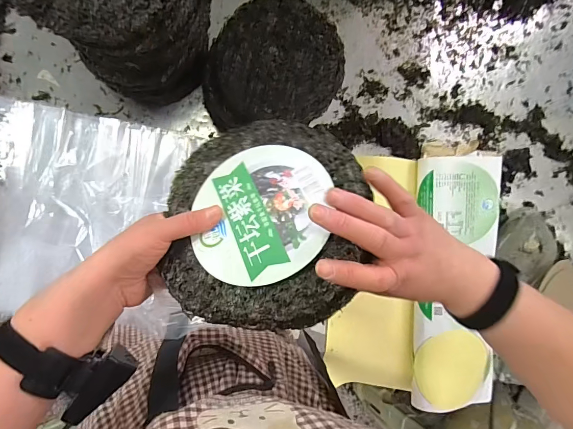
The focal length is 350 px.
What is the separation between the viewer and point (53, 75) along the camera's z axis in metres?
0.595

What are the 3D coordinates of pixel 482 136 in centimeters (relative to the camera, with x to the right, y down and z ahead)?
(40.7, -16.3, 76.6)

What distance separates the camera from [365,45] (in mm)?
717

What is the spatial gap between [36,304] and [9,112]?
0.468 m

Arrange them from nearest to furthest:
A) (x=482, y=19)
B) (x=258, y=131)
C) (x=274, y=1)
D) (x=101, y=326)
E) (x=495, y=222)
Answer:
(x=101, y=326), (x=258, y=131), (x=274, y=1), (x=495, y=222), (x=482, y=19)

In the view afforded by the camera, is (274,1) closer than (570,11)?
Yes

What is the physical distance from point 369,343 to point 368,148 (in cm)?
38.8

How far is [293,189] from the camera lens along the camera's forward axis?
0.320 metres

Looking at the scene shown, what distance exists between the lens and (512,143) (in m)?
0.780

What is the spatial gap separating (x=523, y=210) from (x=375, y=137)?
34.6 cm

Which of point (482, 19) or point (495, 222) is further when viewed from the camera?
point (482, 19)

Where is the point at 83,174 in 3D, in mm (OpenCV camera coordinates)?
(-349, -69, 580)

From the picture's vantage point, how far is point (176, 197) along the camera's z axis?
35.5 cm

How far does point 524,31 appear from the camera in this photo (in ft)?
2.581

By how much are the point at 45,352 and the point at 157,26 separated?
14.53 inches

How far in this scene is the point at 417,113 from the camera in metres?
0.738

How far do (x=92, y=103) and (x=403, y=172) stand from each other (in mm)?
602

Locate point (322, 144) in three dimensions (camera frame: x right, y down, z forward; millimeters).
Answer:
(33, -66, 335)

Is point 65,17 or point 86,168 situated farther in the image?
point 86,168

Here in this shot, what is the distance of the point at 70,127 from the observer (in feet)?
1.944

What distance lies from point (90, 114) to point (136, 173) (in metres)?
0.137

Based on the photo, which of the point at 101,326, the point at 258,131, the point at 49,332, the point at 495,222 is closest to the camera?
the point at 49,332

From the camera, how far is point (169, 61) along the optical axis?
48.3 cm
